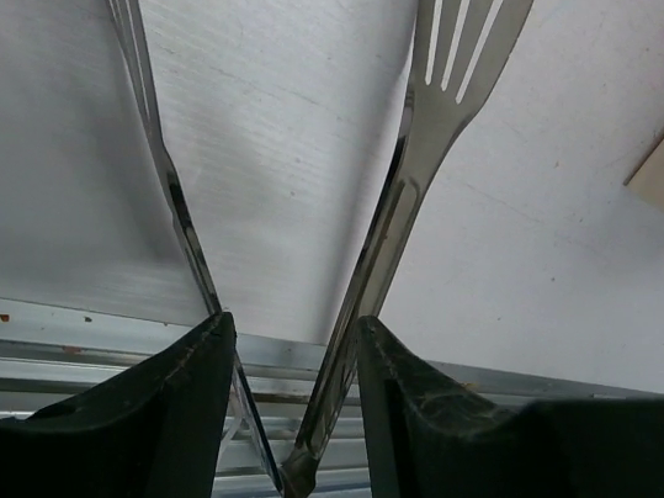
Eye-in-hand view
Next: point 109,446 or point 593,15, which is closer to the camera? Point 109,446 is closer.
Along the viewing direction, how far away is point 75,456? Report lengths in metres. About 0.052 m.
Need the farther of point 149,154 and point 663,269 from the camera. Point 663,269 is the farther one.
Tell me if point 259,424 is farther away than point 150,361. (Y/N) Y
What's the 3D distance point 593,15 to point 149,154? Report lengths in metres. Estimated: 0.167 m.
